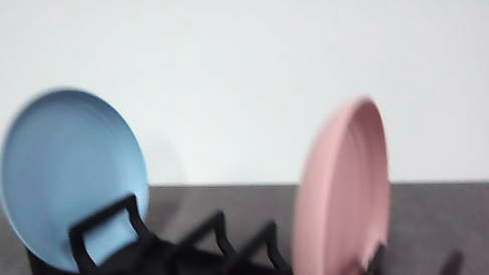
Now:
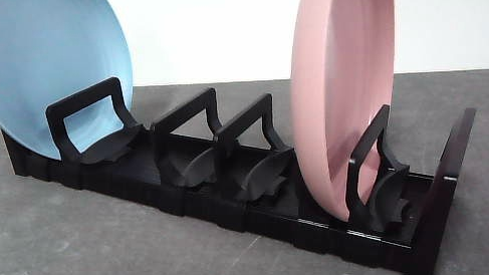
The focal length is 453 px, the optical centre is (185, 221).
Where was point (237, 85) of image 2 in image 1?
[245, 189]
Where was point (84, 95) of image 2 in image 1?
[103, 213]
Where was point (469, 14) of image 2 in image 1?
[460, 133]
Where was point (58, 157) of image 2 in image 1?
[76, 270]
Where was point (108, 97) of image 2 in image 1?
[124, 209]
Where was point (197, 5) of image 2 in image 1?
[207, 118]
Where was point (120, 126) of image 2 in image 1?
[135, 238]
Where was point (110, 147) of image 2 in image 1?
[125, 259]
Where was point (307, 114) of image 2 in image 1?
[306, 272]
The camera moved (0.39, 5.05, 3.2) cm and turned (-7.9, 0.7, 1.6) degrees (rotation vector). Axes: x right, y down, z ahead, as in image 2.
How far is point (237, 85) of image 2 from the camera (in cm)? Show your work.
Match in image 1: (245, 189)
Lens distortion: small
Without the rotation = (245, 189) rotated by (7.9, -0.7, -1.6) degrees = (239, 124)
Disparity in y = 124 - 85 = 39 px
Pixels from centre = 124 - 221 = -97 px
Depth = (focal length * move down - pixels from centre * move ahead) / disparity = (453 * 5.05 - (-97) * 3.2) / 39 = (2287.65 - (-310.4)) / 39 = 2598.05 / 39 = 66.6 cm
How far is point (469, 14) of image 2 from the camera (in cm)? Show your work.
Match in image 1: (460, 133)
Lens distortion: small
Without the rotation = (460, 133) rotated by (7.9, -0.7, -1.6) degrees = (459, 59)
Disparity in y = 59 - 14 = 45 px
Pixels from centre = 59 - 221 = -162 px
Depth = (focal length * move down - pixels from centre * move ahead) / disparity = (453 * 5.05 - (-162) * 3.2) / 45 = (2287.65 - (-518.4)) / 45 = 2806.05 / 45 = 62.4 cm
